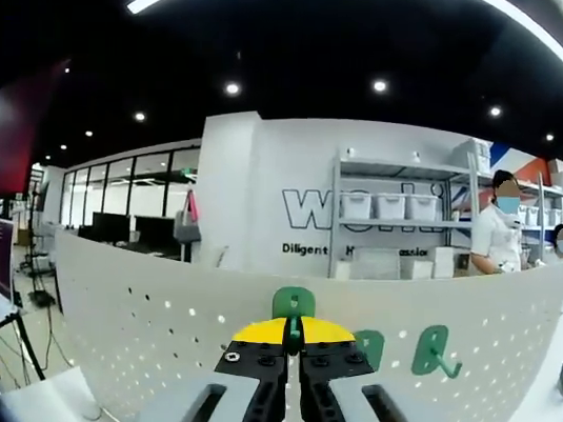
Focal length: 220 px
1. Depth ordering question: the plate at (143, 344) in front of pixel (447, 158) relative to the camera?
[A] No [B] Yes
B
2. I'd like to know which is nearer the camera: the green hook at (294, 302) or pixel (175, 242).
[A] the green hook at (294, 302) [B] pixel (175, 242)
A
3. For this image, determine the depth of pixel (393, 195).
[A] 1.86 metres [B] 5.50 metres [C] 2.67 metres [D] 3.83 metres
A
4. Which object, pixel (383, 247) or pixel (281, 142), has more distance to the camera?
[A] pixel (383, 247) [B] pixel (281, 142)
B
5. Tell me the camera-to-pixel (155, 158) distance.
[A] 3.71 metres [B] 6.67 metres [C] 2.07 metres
A
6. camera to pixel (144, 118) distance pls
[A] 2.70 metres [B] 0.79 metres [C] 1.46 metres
A
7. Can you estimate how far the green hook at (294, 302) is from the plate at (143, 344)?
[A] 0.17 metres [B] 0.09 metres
A
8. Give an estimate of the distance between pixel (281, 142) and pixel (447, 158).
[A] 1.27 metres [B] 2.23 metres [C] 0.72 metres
B
